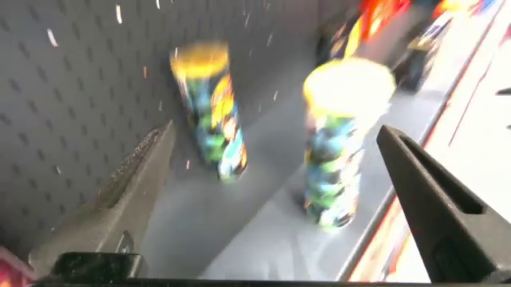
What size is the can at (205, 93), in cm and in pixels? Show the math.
Actual size ≈ 21.5 cm
Edges: (197, 44), (221, 180)
Apparent size = sqrt((221 - 197)^2 + (180 - 44)^2) = 138 px
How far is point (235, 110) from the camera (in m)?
0.388
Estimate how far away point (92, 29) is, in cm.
28.0
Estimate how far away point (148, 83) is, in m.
0.348
